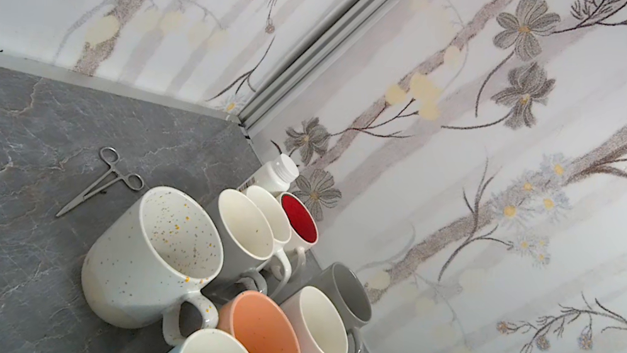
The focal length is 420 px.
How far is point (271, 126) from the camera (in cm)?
90.8
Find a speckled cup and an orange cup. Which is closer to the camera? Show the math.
Speckled cup: at (154, 259), depth: about 32.3 cm
Orange cup: at (255, 319), depth: about 40.2 cm
Comparison: 32.3 < 40.2
Answer: speckled cup
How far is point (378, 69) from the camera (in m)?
0.82
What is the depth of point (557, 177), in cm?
70.8
